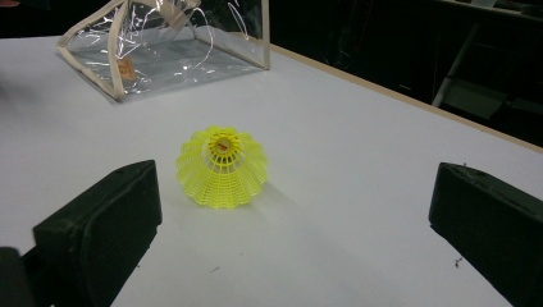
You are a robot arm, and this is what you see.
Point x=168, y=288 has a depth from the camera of 6 inches.
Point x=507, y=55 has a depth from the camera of 49 inches.
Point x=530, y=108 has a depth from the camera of 41 inches.
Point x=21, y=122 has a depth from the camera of 11 inches.
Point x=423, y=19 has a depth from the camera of 58 inches.
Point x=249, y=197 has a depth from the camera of 8 inches.
